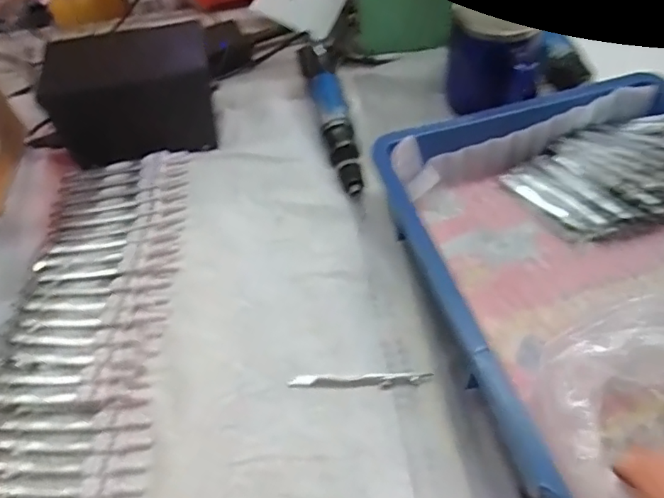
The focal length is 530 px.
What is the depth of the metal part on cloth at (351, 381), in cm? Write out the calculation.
Edges: (287, 383), (429, 379)
Real size across the view: about 10.9 cm
Size in pixels = sqrt((429 - 287)^2 + (383 - 379)^2) = 142 px
Distance from the camera = focal length * real size / size in pixels = 530 * 10.9 / 142 = 40.7 cm
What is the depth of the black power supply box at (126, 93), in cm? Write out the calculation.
Edges: (38, 102), (210, 76)
Real size across the view: about 17.4 cm
Size in pixels = sqrt((210 - 38)^2 + (102 - 76)^2) = 174 px
Distance from the camera = focal length * real size / size in pixels = 530 * 17.4 / 174 = 53.0 cm
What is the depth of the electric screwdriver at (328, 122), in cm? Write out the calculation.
Edges: (310, 46), (357, 197)
Real size across the view: about 16.8 cm
Size in pixels = sqrt((357 - 310)^2 + (197 - 46)^2) = 158 px
Distance from the camera = focal length * real size / size in pixels = 530 * 16.8 / 158 = 56.4 cm
